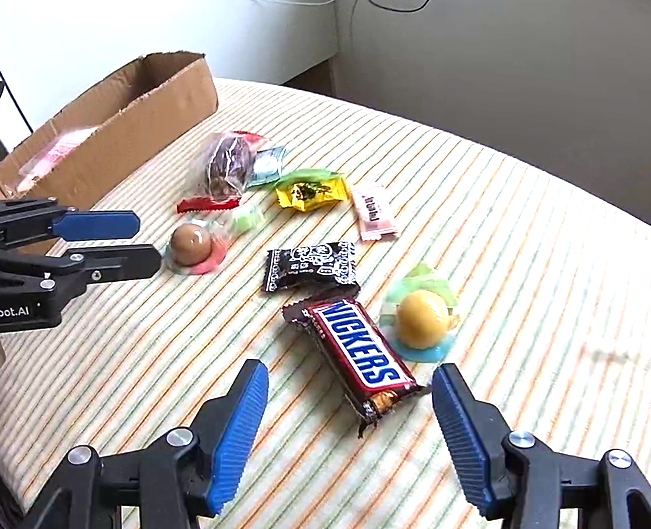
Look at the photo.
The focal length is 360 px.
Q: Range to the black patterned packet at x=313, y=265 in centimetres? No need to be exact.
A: ~19 cm
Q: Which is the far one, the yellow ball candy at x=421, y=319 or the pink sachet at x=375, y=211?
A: the pink sachet
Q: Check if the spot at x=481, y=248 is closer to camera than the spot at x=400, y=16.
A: yes
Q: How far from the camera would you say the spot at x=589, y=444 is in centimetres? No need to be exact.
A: ~12 cm
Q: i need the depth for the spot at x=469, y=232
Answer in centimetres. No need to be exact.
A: ~20 cm
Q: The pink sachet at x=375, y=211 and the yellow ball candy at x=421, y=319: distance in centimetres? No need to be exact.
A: ~8 cm
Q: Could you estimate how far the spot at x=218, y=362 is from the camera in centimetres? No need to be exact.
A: ~17 cm
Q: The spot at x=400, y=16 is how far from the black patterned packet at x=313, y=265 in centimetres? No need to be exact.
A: ~60 cm
